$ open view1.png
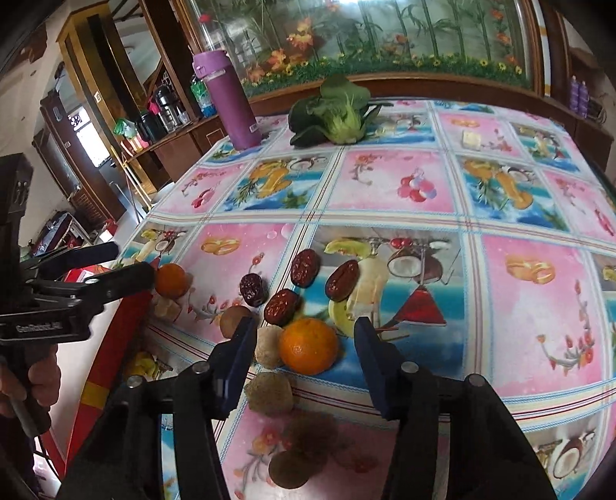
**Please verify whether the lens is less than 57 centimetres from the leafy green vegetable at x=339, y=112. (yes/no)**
Yes

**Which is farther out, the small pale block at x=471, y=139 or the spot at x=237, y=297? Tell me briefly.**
It would be the small pale block at x=471, y=139.

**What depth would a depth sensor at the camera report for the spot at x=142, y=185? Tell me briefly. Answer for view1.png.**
About 170.2 centimetres from the camera.

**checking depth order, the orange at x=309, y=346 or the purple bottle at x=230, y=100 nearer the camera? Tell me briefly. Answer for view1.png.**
The closer one is the orange.

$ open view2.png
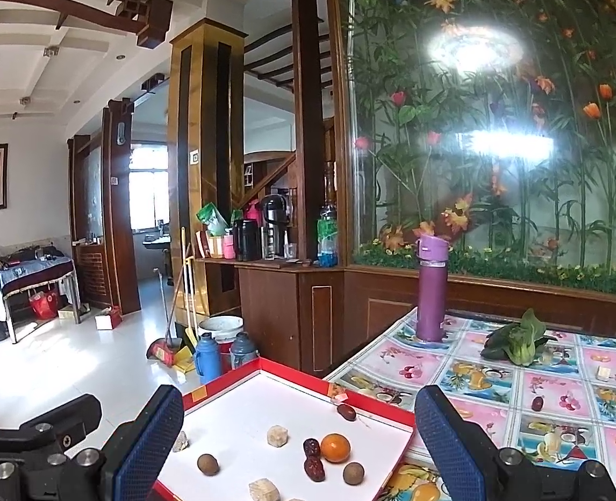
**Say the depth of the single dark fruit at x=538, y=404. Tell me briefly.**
The depth is 35.9 centimetres.

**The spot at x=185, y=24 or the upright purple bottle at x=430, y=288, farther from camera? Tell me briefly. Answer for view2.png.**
It's the spot at x=185, y=24.

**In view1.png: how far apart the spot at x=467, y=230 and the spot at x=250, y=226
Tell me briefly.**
20.7 centimetres or so.

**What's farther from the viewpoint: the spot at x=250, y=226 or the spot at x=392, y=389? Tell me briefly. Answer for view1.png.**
It's the spot at x=250, y=226.

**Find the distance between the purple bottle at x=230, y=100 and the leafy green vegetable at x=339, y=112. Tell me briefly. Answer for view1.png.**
21.7 centimetres

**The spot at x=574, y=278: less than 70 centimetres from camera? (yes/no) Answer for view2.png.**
No

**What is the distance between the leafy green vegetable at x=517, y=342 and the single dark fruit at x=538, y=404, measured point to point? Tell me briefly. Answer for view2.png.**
About 16.3 centimetres apart.

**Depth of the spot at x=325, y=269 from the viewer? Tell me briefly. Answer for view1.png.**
Around 18.0 centimetres.

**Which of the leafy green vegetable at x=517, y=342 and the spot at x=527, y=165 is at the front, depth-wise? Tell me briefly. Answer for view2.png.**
The leafy green vegetable at x=517, y=342, by the look of it.

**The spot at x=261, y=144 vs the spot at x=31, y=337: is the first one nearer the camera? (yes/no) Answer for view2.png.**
No

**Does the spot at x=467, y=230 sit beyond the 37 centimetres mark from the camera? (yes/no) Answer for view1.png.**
No

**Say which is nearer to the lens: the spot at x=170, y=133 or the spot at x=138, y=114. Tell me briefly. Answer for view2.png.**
The spot at x=170, y=133, by the look of it.

